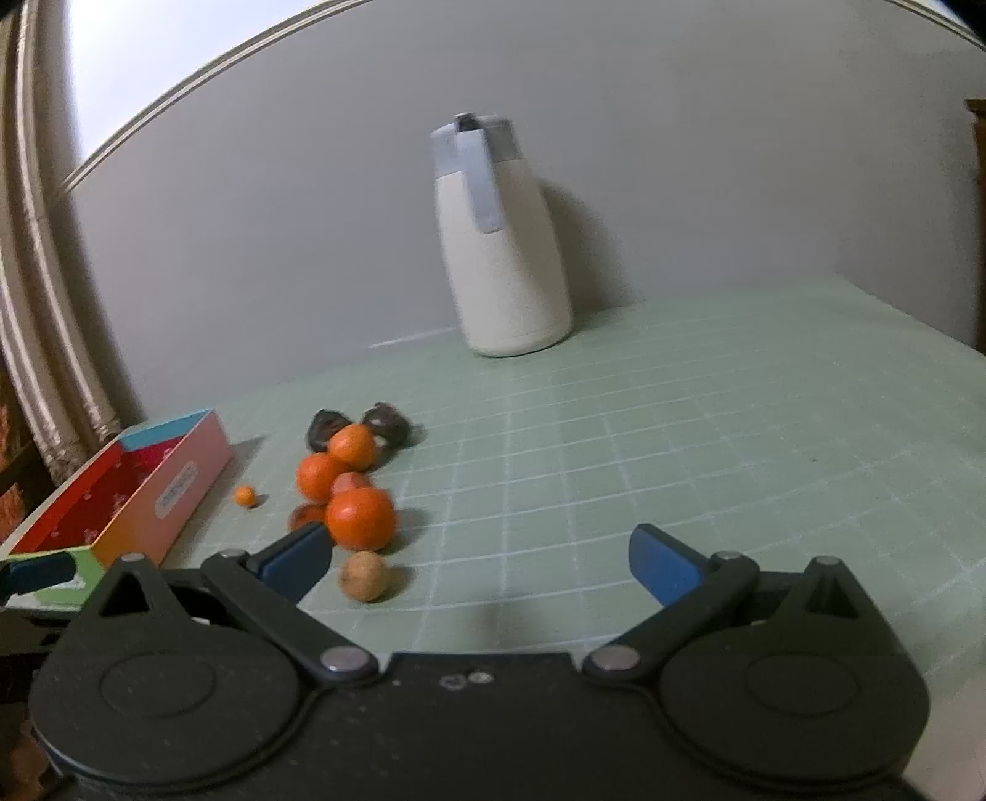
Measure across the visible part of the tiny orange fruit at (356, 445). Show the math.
Real size ≈ 3.6 cm
Opposite edges: (337, 432), (375, 458)
Size in pixels = √((375 - 337)² + (458 - 432)²) = 46 px
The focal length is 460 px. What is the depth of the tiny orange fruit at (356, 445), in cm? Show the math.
Depth = focal length · real size / size in pixels = 460 · 3.6 / 46 = 36.0 cm
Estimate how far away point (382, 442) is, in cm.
39.2
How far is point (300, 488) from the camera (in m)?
0.312
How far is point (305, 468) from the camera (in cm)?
31.1
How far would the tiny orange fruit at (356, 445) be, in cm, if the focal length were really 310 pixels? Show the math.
Depth = focal length · real size / size in pixels = 310 · 3.6 / 46 = 24.3 cm
